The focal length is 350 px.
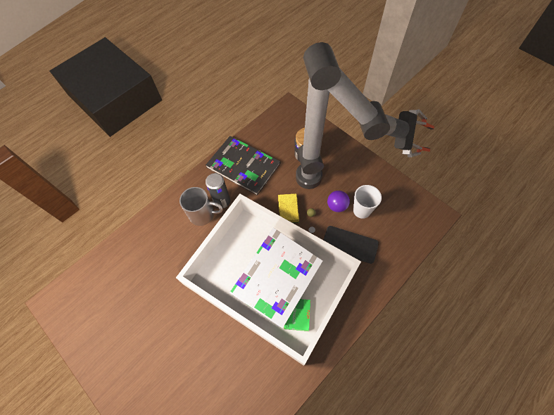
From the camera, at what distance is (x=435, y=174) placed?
7.279 ft

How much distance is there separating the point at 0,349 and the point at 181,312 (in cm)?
152.3

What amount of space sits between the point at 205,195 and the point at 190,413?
1.896 feet

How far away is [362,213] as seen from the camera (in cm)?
105.1

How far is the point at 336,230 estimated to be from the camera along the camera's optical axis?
1.07 meters

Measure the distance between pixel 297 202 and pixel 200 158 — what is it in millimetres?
1394

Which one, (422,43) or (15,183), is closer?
(15,183)

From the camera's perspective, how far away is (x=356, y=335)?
37.15 inches

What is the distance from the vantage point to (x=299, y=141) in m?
1.11

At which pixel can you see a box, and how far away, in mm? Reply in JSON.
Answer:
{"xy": [276, 277], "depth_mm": 910}

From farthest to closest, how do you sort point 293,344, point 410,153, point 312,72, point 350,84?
point 410,153 → point 293,344 → point 350,84 → point 312,72

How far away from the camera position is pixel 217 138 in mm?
2398

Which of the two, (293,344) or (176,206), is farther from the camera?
(176,206)

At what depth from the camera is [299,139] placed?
111.3 centimetres

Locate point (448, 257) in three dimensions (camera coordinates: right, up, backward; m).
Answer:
(0.957, -0.282, -1.982)

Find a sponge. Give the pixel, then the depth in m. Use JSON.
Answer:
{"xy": [288, 207], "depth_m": 1.085}

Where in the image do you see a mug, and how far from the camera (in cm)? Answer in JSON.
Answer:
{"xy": [196, 202], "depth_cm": 111.9}

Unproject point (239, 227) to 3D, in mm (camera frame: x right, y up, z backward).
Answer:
(-115, -62, -1089)

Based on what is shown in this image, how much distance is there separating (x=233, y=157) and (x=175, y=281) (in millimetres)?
439

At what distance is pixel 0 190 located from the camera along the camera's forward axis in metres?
2.27

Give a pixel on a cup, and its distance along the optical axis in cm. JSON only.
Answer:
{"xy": [367, 200], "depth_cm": 108.9}
